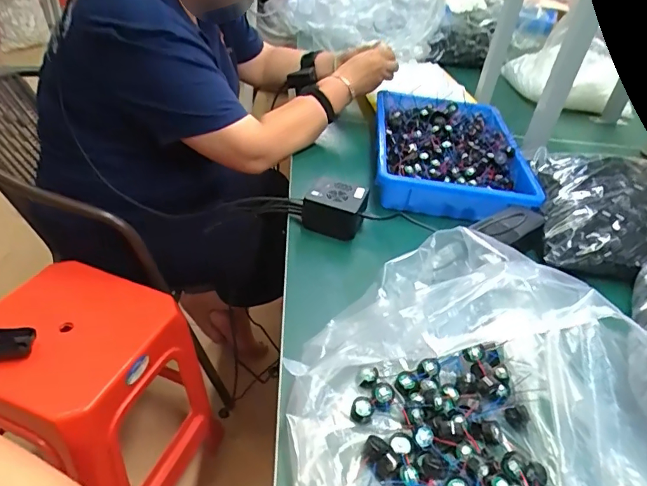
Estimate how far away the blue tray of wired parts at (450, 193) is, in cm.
84.3
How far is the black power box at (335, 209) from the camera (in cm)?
68.7
